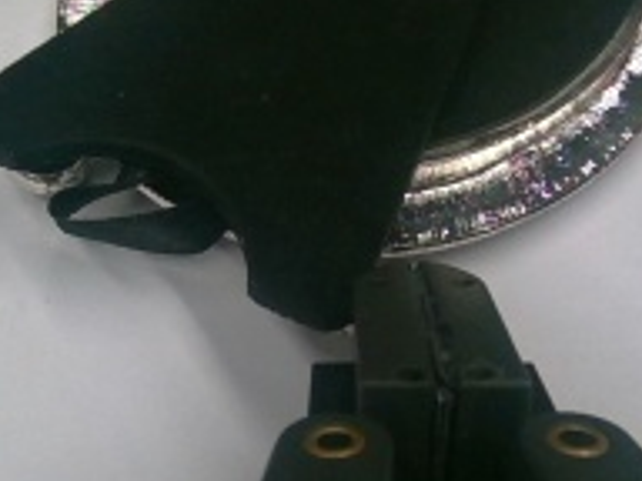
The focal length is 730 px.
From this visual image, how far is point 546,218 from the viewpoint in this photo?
0.430 feet

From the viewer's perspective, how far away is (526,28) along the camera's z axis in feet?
0.475

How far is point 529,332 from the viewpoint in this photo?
119 millimetres

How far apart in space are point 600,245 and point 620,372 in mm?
25

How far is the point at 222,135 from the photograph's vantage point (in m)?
0.107

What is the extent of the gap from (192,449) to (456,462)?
0.045 metres

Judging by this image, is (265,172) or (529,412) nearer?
(529,412)

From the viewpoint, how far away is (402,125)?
0.131 meters

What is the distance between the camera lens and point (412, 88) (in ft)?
0.444

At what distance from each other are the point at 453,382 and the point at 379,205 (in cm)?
3.6

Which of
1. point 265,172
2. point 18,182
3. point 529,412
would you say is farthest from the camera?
point 18,182

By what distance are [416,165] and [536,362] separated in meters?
0.040

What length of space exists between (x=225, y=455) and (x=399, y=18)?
0.090 meters

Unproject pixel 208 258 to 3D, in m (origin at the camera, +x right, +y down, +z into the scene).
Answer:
(-0.018, 0.003, 0.118)

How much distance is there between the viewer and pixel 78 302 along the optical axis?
0.116 meters

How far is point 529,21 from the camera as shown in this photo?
0.478ft

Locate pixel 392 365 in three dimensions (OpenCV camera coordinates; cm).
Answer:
(0.8, 1.3, 7.6)

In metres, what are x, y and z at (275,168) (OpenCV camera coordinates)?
(-0.006, -0.010, 0.106)

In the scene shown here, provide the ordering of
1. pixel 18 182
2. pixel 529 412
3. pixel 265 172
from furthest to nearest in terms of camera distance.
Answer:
1. pixel 18 182
2. pixel 265 172
3. pixel 529 412

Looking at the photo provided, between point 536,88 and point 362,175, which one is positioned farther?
point 536,88

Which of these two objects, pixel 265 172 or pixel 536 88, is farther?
pixel 536 88

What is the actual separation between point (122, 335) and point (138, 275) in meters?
0.011

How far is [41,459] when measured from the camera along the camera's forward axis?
0.102 meters
